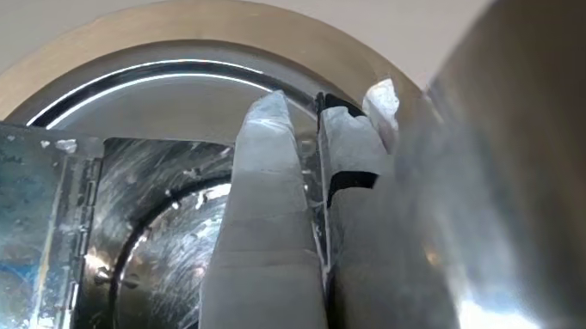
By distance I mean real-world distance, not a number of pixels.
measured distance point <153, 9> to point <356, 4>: 4.3 inches.
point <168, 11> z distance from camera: 11.6 inches.
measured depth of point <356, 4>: 11.8 inches.
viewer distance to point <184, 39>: 11.4 inches.
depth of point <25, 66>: 11.1 inches.
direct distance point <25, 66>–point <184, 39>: 3.3 inches.
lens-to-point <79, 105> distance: 11.0 inches.
